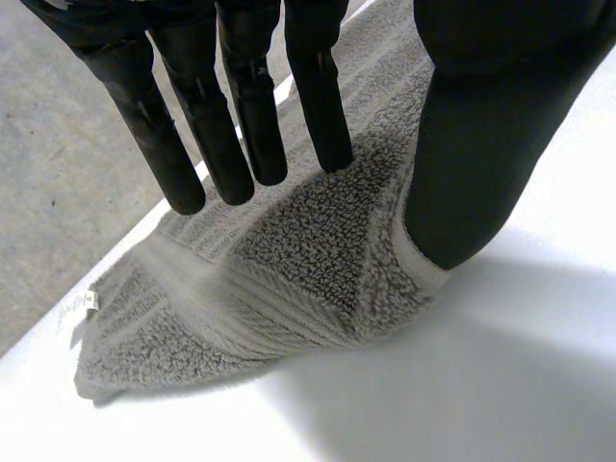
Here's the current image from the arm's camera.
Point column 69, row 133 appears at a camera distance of 53.1 centimeters.
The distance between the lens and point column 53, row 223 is 53.0 centimeters.
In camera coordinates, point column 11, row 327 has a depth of 51.4 centimeters.
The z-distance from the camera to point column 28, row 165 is 50.8 centimeters.
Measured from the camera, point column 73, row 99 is 52.9 centimeters away.
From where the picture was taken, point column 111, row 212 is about 56.9 centimeters away.
